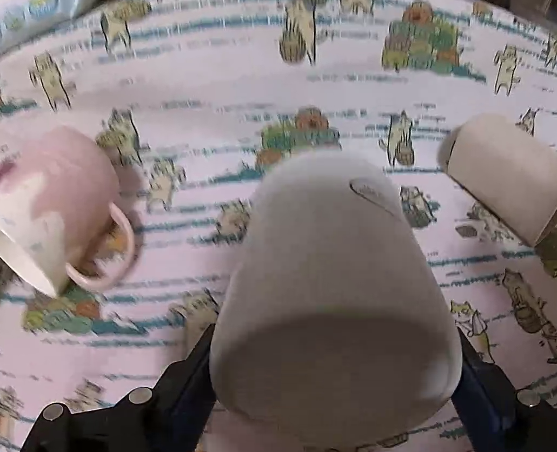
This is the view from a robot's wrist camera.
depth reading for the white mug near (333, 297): 2.9in
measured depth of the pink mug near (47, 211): 6.4in
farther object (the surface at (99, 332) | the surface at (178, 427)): The surface at (99, 332)
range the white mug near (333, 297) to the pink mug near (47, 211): 7.0in
